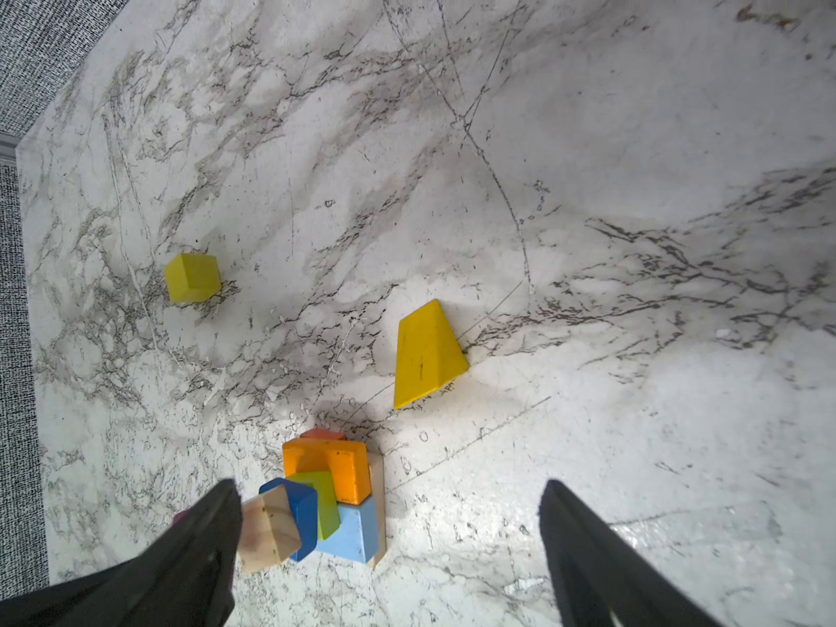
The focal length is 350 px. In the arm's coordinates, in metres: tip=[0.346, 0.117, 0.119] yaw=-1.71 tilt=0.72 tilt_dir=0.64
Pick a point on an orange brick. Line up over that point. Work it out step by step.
Orange brick: pixel (310, 455)
Where the gripper would land: (493, 406)
Gap right in the picture ≈ -0.105 m
Gap up in the picture ≈ -0.035 m
Picture right, in the arm's axes = (cos(yaw), sin(yaw)) = (cos(-1.71), sin(-1.71)) = (-0.139, -0.990)
Picture up, in the arm's axes = (-sin(yaw), cos(yaw)) = (0.990, -0.139)
Move = gap right × picture right + gap up × picture up = -0.105 × (-0.139, -0.990) + (-0.035) × (0.990, -0.139) = (-0.020, 0.109) m
Target = tip + move = (0.346, 0.117) + (-0.020, 0.109) = (0.326, 0.226) m
Length of the move = √((-0.020)² + 0.109²) = 0.111 m
Lined up to begin with (within 0.02 m)? 0.111 ≥ 0.02, so no
